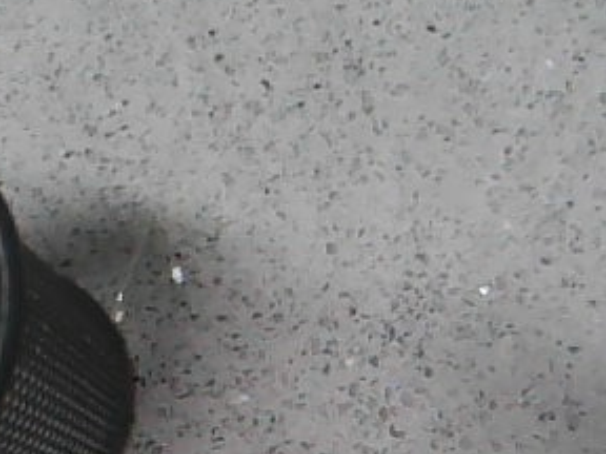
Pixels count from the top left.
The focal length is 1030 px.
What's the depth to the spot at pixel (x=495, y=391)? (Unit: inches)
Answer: 10.5 in
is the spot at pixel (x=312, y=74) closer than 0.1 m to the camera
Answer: No
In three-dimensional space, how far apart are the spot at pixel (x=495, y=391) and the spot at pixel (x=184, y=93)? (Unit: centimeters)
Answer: 12.4 cm
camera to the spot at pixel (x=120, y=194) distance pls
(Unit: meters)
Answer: 0.297 m
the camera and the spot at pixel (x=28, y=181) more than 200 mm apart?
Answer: Yes
